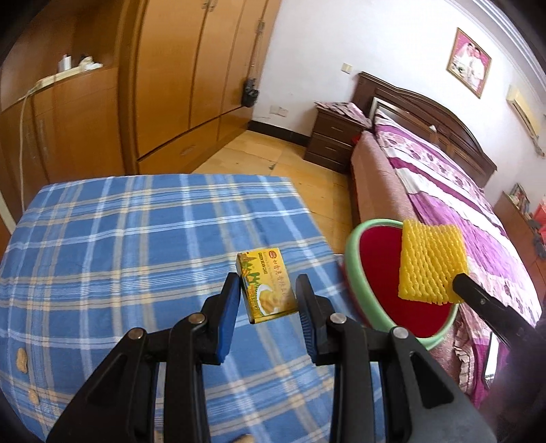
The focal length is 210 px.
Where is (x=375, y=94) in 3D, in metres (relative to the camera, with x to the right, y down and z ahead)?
(0.986, -1.233, 1.514)

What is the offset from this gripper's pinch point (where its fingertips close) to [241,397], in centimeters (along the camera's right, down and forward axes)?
(-2.6, 12.3, 1.3)

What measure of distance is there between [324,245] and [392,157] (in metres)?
1.167

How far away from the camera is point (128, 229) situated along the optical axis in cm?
24.5

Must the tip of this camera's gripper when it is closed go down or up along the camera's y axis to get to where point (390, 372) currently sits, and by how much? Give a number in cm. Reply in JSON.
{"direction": "down", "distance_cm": 1.8}

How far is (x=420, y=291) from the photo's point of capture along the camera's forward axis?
0.430ft

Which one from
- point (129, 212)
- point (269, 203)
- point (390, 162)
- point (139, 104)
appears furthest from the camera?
point (390, 162)

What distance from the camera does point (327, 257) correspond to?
296 millimetres

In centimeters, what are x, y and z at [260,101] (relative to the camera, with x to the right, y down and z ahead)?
(-10.1, -127.0, 188.9)

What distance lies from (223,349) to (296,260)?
0.711 feet

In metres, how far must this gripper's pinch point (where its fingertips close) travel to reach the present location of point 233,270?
0.126

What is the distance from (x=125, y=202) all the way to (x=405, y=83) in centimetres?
229.2

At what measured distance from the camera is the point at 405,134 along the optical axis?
4.723ft

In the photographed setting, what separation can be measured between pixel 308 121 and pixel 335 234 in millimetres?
1306

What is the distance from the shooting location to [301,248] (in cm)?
29.8

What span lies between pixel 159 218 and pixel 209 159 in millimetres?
1341

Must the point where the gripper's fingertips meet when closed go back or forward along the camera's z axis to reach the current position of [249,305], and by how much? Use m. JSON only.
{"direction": "back", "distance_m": 0.024}

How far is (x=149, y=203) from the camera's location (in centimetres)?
28.9

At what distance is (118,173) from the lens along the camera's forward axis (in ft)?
2.298

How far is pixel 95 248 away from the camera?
0.679 feet

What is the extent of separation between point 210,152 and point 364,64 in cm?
163.5

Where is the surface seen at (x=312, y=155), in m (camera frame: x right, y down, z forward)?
(0.380, -0.626, 1.794)

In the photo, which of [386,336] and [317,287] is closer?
[386,336]

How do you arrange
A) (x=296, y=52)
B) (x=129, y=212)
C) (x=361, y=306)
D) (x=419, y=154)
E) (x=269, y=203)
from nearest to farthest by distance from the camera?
(x=361, y=306), (x=129, y=212), (x=269, y=203), (x=419, y=154), (x=296, y=52)

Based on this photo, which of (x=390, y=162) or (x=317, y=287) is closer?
(x=317, y=287)

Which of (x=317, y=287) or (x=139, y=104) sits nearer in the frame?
(x=317, y=287)

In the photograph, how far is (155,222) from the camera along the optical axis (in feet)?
0.875
